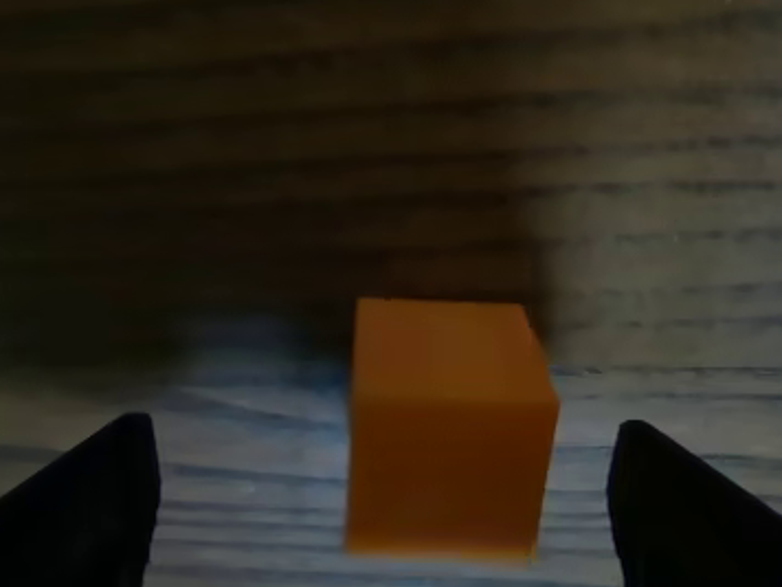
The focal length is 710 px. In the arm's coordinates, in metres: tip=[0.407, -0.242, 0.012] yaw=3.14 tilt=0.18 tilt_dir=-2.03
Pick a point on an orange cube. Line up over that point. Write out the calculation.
Orange cube: at (447, 429)
Where the gripper would land: (377, 463)
Error right in the image: about 0.008 m
Error up in the image: about 0.011 m
Image right, in the arm's axes = (cos(yaw), sin(yaw)) = (cos(3.14), sin(3.14)) = (-1.000, 0.002)
Image up, in the arm's axes = (-sin(yaw), cos(yaw)) = (-0.002, -1.000)
Move = error right * image right + error up * image up = 0.008 * (-1.000, 0.002) + 0.011 * (-0.002, -1.000) = (-0.008, -0.011) m
Goal = tip + move = (0.407, -0.242) + (-0.008, -0.011) = (0.399, -0.253) m
Length of the move = sqrt((-0.008)^2 + (-0.011)^2) = 0.014 m
Lined up before moving (within 0.02 m)? 0.014 < 0.02, so yes
